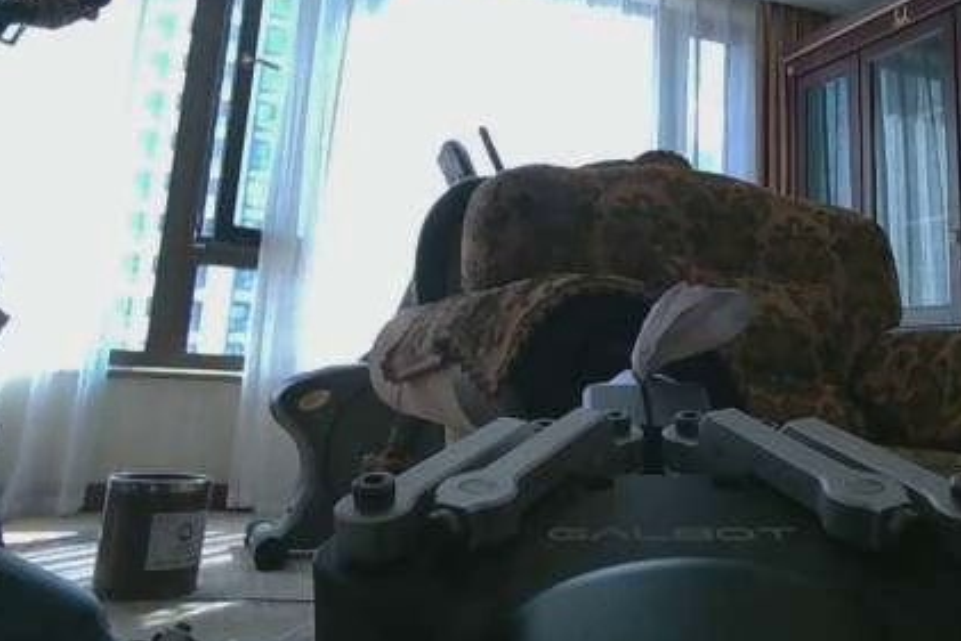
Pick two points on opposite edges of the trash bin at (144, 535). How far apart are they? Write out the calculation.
True size ≈ 20.5 cm
Edge pixels: (102, 529), (201, 544)
Size in pixels = sqrt((201 - 102)^2 + (544 - 529)^2) = 100 px
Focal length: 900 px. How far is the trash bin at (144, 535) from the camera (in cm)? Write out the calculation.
Distance = focal length * true size / size in pixels = 900 * 20.5 / 100 = 184.5 cm
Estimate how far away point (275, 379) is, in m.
3.211
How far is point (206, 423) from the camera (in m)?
3.177
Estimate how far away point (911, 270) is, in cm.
327.1
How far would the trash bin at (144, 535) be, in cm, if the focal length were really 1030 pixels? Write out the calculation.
Distance = focal length * true size / size in pixels = 1030 * 20.5 / 100 = 211.2 cm
